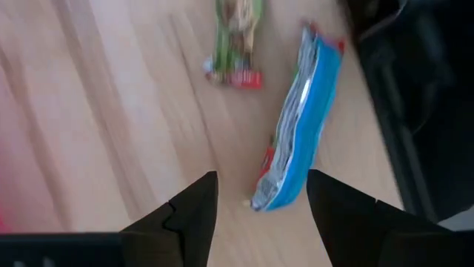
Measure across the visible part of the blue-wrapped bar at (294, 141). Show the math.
Physical size ≈ 10.0 cm
Opposite edges: (274, 210), (325, 39)
Size in the image = √((325 - 274)² + (210 - 39)²) = 178 px
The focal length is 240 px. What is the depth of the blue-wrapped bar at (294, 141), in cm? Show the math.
Distance = focal length × physical size / size in the image = 240 × 10.0 / 178 = 13.5 cm
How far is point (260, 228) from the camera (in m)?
0.157
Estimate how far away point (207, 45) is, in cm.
15.2
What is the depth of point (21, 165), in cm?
15.4
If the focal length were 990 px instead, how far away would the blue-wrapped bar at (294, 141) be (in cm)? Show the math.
Distance = focal length × physical size / size in the image = 990 × 10.0 / 178 = 55.6 cm
